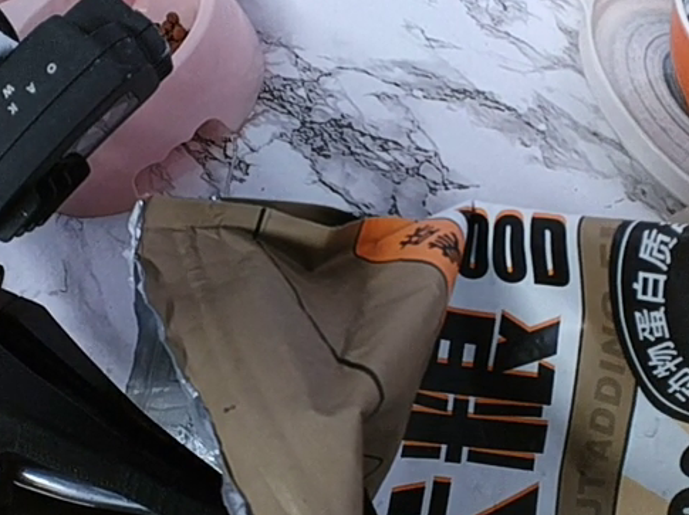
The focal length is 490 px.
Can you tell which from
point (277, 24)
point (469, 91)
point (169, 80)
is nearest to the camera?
point (169, 80)

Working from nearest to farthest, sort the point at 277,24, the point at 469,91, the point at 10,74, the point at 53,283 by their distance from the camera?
1. the point at 10,74
2. the point at 53,283
3. the point at 469,91
4. the point at 277,24

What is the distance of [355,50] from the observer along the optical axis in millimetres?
256

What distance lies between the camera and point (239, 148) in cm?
23.6

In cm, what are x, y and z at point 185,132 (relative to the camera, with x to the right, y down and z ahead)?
(-7.3, -5.8, 21.3)

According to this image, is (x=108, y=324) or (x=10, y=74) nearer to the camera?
(x=10, y=74)

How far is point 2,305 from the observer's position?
0.10 meters

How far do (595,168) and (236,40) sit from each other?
19.1 centimetres

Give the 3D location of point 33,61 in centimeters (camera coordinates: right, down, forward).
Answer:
(-5.6, -3.6, 7.1)

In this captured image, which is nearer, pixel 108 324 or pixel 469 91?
pixel 108 324

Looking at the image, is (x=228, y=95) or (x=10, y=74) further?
(x=228, y=95)

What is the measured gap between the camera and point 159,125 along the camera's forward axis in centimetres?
20.3

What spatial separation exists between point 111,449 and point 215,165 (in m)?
0.17

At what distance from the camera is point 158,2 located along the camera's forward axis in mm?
251

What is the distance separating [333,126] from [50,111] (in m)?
0.17

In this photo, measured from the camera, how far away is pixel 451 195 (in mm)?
220

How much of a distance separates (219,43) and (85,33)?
0.15 metres

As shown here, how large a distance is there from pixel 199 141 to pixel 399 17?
0.14 m

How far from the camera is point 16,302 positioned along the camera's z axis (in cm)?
10.8

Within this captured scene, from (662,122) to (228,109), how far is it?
227mm

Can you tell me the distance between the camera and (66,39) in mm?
73

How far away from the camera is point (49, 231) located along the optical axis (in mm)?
226

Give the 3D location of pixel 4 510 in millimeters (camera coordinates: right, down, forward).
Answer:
(-78, 59, 84)
